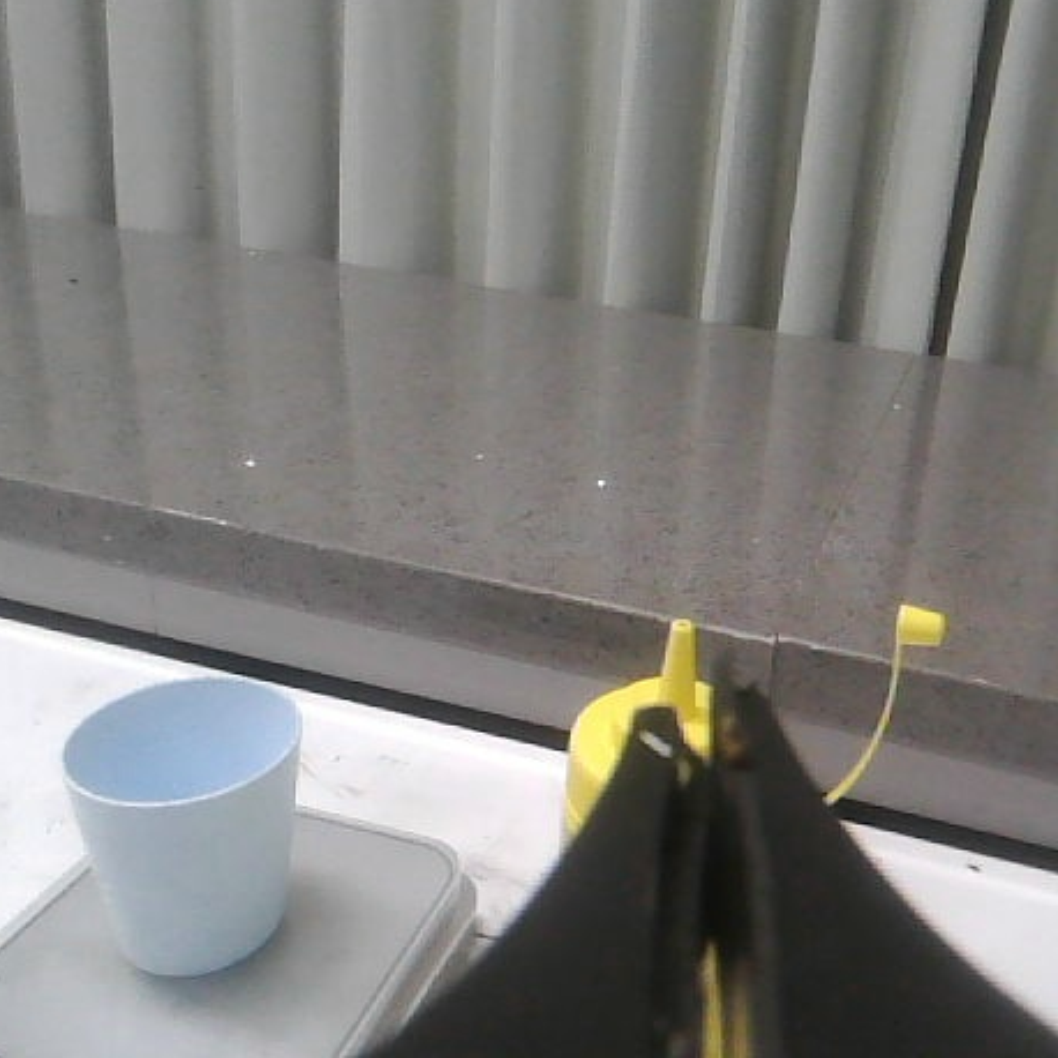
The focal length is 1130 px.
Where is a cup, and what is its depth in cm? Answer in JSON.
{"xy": [179, 775], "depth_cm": 41.2}
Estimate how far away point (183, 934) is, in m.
0.385
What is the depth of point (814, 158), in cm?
109.8
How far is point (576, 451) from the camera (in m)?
0.760
